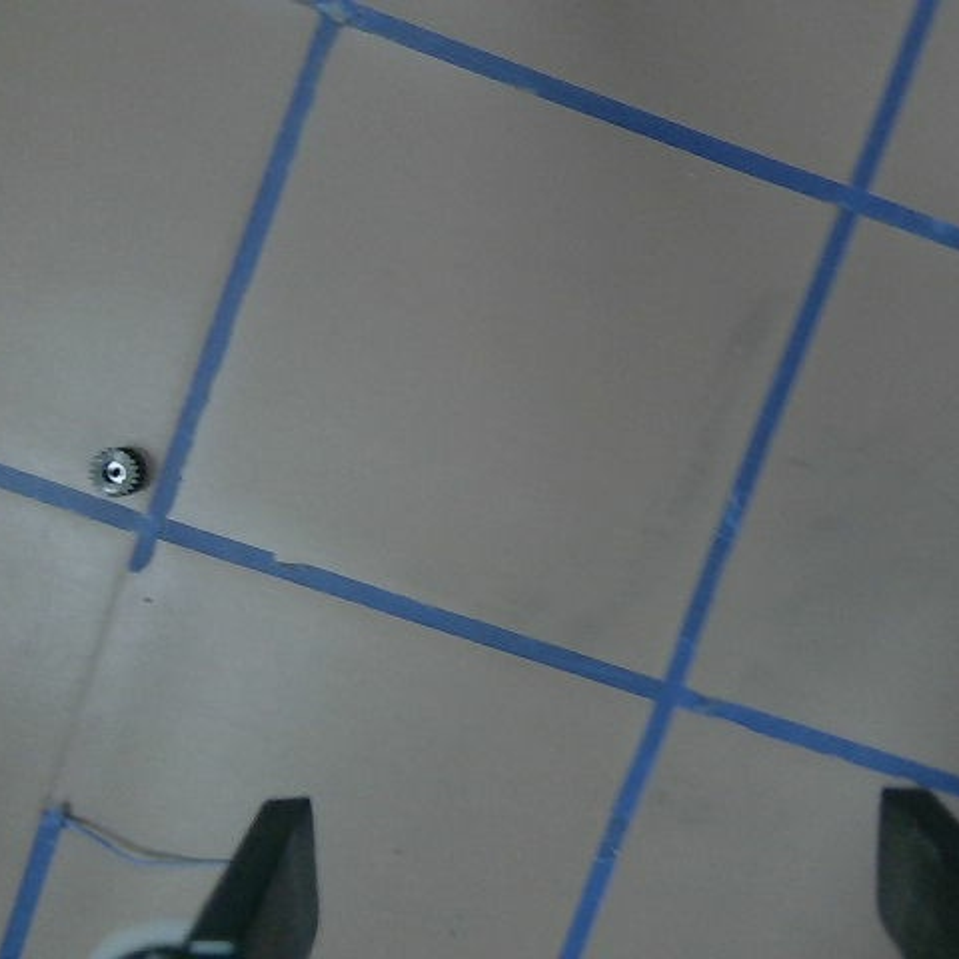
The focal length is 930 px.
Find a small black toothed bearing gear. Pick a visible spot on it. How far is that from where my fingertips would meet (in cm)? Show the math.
Where the fingertips would meet: pixel (589, 814), depth ~ 16.0 cm
Small black toothed bearing gear: pixel (120, 470), depth ~ 41.0 cm
Forward = object depth - fingertip depth = 41.0 - 16.0 = 25.0 cm
Right of the fingertips ~ -18.8 cm
Down from the fingertips ~ -6.2 cm
Straight-line distance = sqrt(forward**2 + right**2 + down**2) = sqrt(25.0**2 + (-18.8)**2 + (-6.2)**2) = 31.9 cm
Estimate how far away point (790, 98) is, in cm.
41.2
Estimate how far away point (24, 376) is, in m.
0.408
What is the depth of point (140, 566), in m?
0.416
